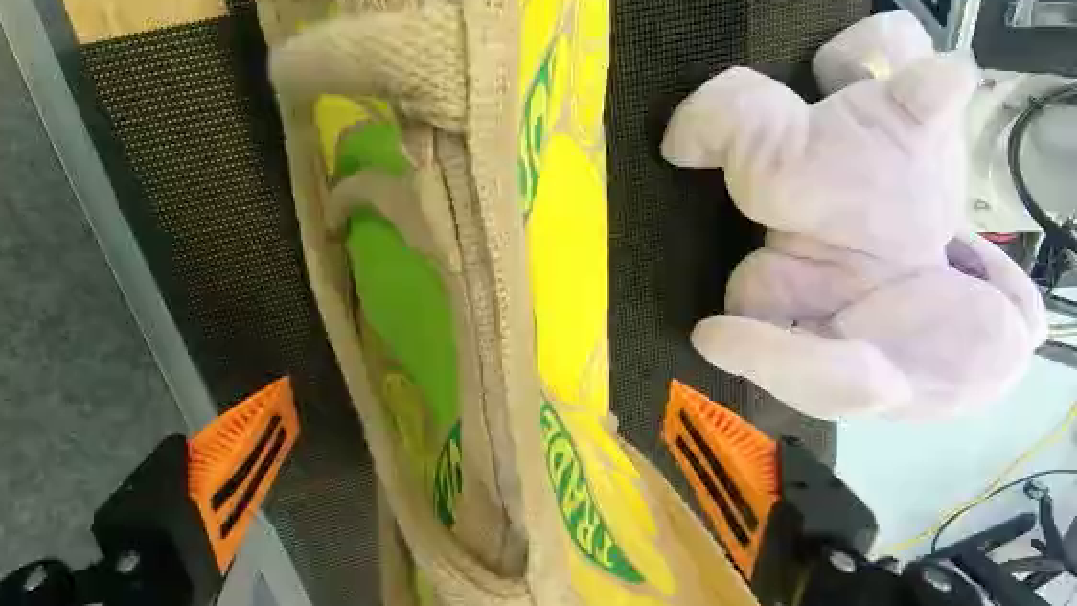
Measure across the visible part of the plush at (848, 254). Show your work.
Real span ≈ 22.3 cm
Opposite edges: (806, 102), (894, 416)
Apparent span = √((894 − 806)² + (416 − 102)²) = 326 px
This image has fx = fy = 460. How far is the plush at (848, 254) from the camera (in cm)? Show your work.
Depth = focal length × real span / apparent span = 460 × 22.3 / 326 = 31.5 cm
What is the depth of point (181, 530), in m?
0.11
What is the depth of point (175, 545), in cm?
10.9
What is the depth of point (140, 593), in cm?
9.8
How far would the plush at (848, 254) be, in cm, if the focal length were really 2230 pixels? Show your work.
Depth = focal length × real span / apparent span = 2230 × 22.3 / 326 = 152.5 cm
